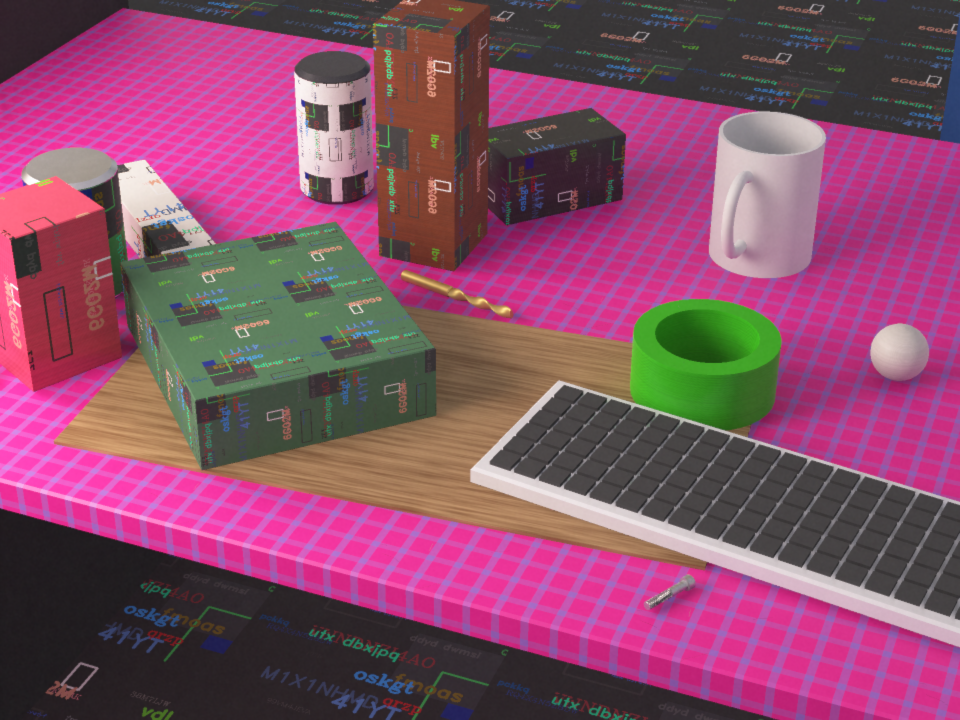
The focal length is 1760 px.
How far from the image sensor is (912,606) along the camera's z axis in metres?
1.079

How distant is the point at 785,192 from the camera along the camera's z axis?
1.420 metres

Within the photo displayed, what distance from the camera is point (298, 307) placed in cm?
129.4

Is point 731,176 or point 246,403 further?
point 731,176

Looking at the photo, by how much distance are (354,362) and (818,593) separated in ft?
1.168

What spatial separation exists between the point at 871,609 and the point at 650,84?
273.2 centimetres

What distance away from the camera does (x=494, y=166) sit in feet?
5.021

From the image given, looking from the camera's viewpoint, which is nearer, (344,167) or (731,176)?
(731,176)

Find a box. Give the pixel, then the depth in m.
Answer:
[432,130], 1.406 m

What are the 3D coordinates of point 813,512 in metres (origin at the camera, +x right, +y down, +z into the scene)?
(0.219, 0.100, 1.157)

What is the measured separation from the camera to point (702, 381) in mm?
1242

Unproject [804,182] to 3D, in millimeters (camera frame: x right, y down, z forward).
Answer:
(262, -143, 1422)

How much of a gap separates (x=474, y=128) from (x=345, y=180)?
0.540 ft

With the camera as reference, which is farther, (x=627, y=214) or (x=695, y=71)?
(x=695, y=71)

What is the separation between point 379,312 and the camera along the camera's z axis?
1289 mm

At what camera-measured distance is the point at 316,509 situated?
118.6 cm

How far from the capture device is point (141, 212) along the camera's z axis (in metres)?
1.467

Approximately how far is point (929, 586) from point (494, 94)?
842 mm
